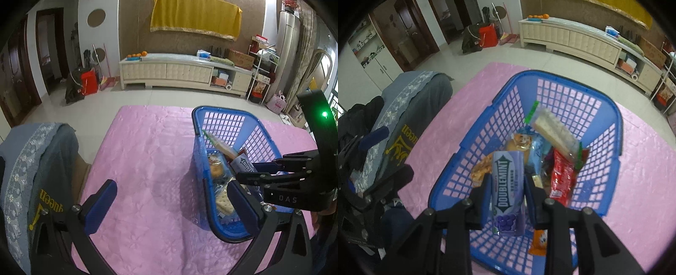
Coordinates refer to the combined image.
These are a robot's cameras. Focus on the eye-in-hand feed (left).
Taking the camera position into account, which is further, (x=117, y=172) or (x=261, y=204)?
(x=117, y=172)

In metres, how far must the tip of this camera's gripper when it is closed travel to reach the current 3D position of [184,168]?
0.17

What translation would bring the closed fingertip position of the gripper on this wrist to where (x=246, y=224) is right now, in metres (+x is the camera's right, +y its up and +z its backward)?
(0.050, -0.021, 0.068)

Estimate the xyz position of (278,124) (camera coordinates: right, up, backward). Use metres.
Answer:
(0.535, 0.090, -0.478)

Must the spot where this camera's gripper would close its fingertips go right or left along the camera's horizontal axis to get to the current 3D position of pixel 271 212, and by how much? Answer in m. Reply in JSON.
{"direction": "right", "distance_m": 0.060}

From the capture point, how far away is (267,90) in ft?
4.36

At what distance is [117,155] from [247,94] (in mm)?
1803

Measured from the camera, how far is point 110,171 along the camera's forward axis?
0.28 metres

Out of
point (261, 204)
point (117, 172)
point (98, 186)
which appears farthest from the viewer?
point (117, 172)

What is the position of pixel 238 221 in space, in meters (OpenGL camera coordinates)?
(0.142, -0.167, -0.209)

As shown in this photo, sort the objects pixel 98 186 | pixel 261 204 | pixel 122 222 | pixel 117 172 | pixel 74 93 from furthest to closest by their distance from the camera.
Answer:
pixel 74 93 > pixel 117 172 > pixel 98 186 > pixel 122 222 > pixel 261 204

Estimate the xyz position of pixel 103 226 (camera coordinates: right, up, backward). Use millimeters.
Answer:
(-132, -166, -189)

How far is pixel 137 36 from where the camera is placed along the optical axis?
1.21 meters

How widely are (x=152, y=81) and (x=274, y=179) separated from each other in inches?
60.37

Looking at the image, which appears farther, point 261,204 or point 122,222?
point 122,222

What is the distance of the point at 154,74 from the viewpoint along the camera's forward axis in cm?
132.6

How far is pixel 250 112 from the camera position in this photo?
1.30 meters

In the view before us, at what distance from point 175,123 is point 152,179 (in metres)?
0.20

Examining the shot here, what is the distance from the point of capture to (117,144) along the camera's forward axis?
33.4cm

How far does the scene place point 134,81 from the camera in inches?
54.57

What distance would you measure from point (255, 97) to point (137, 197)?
1.84m

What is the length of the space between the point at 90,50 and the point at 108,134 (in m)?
1.76

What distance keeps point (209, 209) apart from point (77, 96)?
5.772 ft

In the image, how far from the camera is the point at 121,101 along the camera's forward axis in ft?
4.10

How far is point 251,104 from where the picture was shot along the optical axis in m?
1.45

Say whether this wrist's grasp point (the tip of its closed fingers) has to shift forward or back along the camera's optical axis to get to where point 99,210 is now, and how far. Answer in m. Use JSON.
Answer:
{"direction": "back", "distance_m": 0.062}

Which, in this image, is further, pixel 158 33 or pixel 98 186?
pixel 158 33
